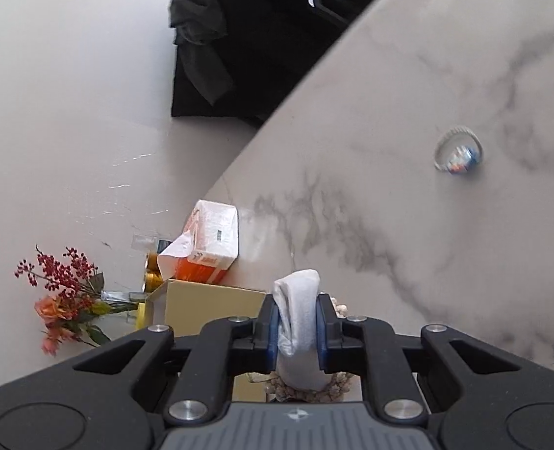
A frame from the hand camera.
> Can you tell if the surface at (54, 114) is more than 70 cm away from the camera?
Yes
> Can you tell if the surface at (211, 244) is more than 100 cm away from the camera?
No
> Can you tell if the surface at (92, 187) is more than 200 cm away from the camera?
No
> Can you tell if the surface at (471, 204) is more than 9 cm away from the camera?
Yes
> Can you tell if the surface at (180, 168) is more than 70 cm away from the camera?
Yes
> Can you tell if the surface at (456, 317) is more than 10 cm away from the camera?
Yes
